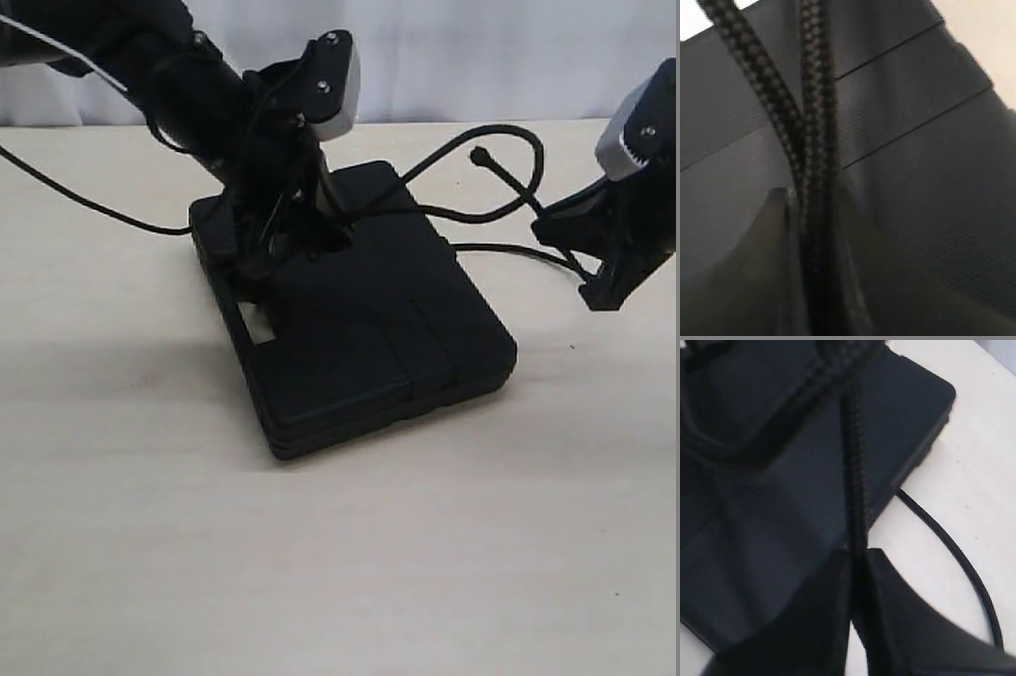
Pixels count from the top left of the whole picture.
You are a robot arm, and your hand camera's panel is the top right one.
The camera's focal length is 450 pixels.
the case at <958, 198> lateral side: right
